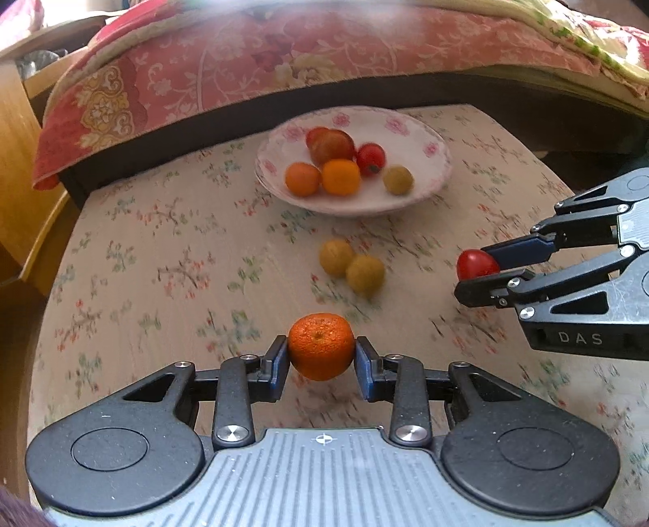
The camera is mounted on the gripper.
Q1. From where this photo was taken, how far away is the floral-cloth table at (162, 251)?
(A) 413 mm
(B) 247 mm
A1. B

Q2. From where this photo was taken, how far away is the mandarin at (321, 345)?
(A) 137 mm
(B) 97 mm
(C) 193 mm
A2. A

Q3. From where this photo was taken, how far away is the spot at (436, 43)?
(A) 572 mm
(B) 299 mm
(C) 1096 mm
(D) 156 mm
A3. B

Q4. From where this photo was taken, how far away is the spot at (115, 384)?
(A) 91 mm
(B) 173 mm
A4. B

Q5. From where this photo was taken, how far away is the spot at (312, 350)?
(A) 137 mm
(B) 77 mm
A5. A

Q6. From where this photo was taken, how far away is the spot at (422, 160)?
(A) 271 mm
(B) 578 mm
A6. A

